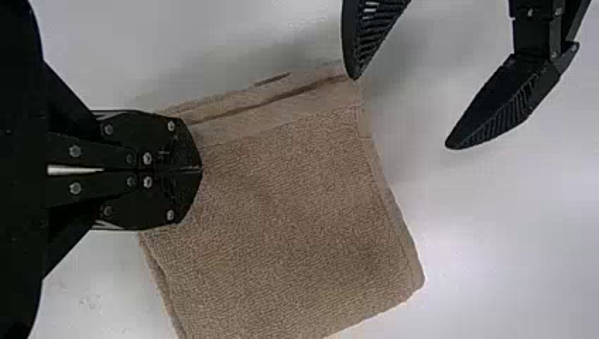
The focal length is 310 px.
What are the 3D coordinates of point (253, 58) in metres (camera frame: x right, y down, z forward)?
(-0.037, -0.081, 0.227)

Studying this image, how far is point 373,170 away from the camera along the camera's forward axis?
22.6 cm

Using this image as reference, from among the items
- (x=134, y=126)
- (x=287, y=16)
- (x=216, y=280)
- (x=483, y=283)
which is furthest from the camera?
(x=483, y=283)

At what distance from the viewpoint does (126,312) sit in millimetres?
227

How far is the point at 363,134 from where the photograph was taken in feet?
0.736

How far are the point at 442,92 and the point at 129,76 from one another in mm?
257

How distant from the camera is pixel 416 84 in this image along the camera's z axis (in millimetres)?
271

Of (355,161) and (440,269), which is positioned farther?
(440,269)

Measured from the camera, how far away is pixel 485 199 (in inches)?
12.39

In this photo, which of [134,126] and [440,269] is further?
[440,269]

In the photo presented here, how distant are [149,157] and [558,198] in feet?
1.376

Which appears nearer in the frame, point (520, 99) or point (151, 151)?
point (151, 151)

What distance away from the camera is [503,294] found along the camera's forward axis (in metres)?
0.343

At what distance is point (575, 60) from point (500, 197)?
168 millimetres

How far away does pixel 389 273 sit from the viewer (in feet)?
0.726

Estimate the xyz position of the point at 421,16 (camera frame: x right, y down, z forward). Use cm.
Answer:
(10.1, -13.1, 26.2)

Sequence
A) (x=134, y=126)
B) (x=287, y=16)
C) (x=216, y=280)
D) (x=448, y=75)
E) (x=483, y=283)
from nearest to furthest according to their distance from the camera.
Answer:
1. (x=134, y=126)
2. (x=216, y=280)
3. (x=287, y=16)
4. (x=448, y=75)
5. (x=483, y=283)

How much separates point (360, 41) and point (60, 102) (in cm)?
13.9

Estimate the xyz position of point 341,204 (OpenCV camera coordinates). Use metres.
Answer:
(0.026, 0.026, 0.219)

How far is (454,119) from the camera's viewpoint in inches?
11.37

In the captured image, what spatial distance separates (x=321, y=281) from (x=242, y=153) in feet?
0.344

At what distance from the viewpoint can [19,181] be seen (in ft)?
0.302

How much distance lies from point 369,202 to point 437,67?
14.6cm
